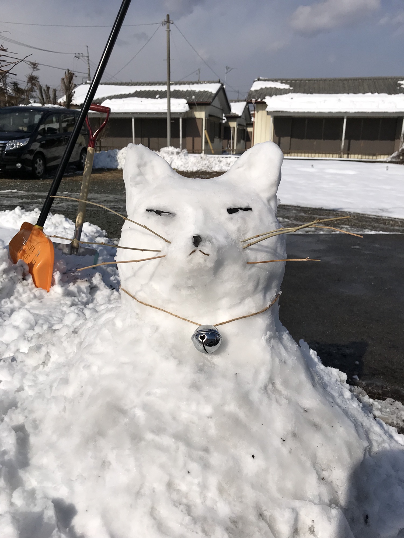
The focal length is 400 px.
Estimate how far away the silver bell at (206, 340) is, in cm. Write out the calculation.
Edge pixels: (191, 339), (221, 339)
Real size ≈ 11.6 cm
Size in the image = 221 − 191 = 30 px
Depth = focal length × real size ÷ size in the image = 400 × 11.6 ÷ 30 = 154.7 cm
